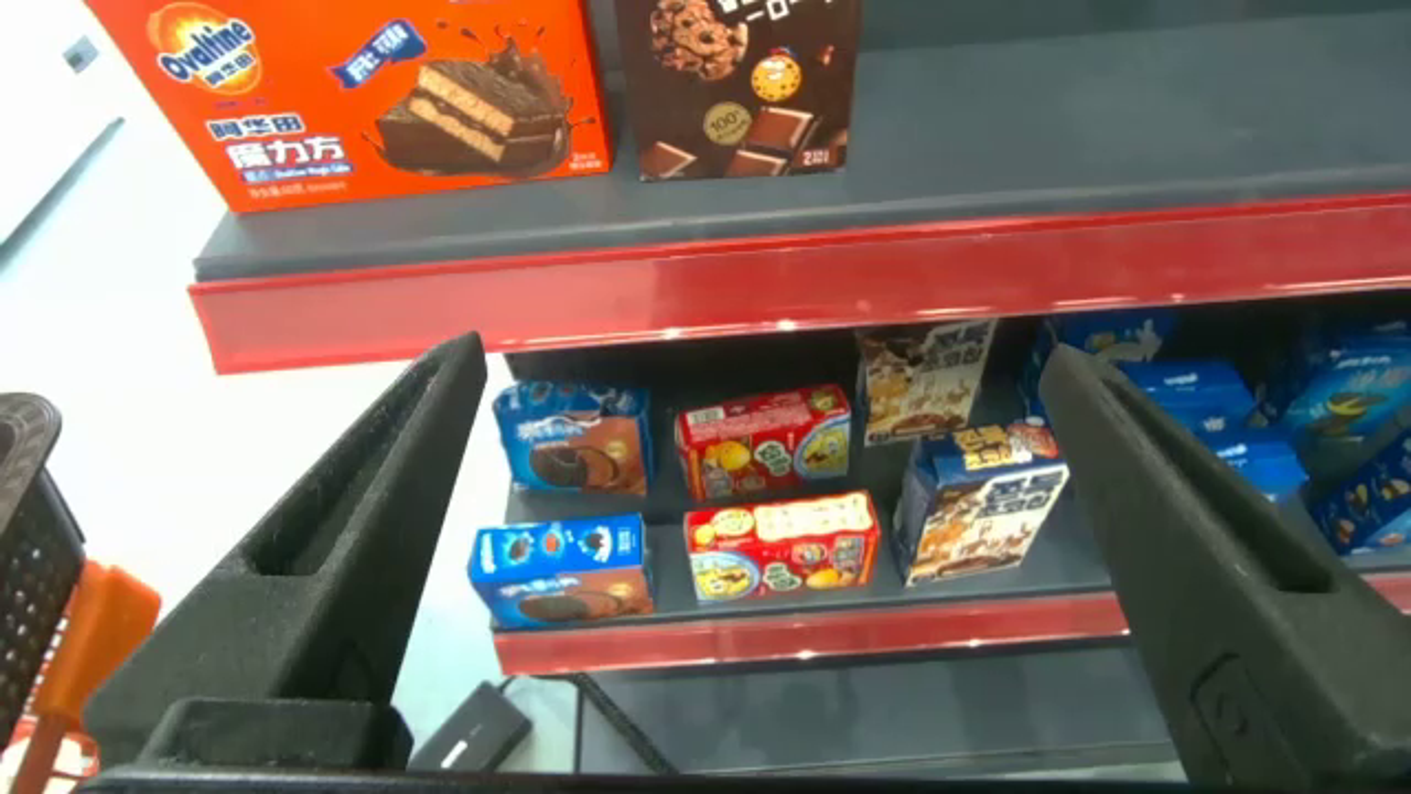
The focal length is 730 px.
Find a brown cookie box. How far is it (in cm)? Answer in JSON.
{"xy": [739, 80], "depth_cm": 26.6}
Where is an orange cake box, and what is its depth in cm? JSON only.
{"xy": [378, 100], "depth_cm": 27.4}
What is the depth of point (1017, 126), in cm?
32.1
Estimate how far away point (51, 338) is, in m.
1.462
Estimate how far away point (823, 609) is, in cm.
58.7
